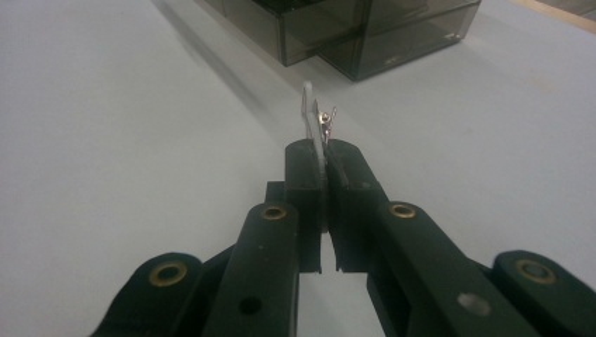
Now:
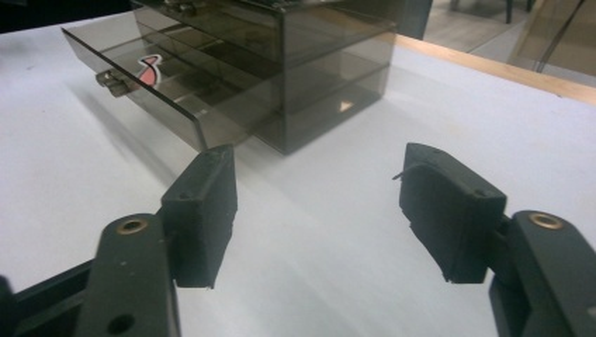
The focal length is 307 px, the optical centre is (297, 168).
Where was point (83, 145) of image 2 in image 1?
[159, 46]
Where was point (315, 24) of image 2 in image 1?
out of view
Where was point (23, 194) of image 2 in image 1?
[107, 81]
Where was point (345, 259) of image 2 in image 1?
[404, 183]
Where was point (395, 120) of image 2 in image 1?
[473, 65]
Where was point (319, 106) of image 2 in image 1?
[399, 34]
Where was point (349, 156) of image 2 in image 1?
[419, 93]
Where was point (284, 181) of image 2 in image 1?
[350, 106]
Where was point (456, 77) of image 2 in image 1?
[551, 32]
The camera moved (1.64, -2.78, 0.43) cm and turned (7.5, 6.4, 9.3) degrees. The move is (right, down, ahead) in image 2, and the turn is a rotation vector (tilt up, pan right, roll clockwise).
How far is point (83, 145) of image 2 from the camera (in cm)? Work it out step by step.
Match in image 1: (159, 46)
Lens distortion: small
Without the rotation = (159, 46) rotated by (-7.5, -6.4, -9.3) degrees = (106, 111)
Parallax in y = 111 - 145 = -34 px
Pixels from centre = 111 - 168 = -57 px
Depth = (focal length × move down - pixels from centre × move ahead) / parallax = (307 × (-2.78) - (-57) × 0.43) / (-34) = (-853.46 - (-24.51)) / (-34) = -828.95 / (-34) = 24.4 cm
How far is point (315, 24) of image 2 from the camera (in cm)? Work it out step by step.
Match in image 1: out of view, so can't triangulate
Estimated depth ≈ 19.0 cm
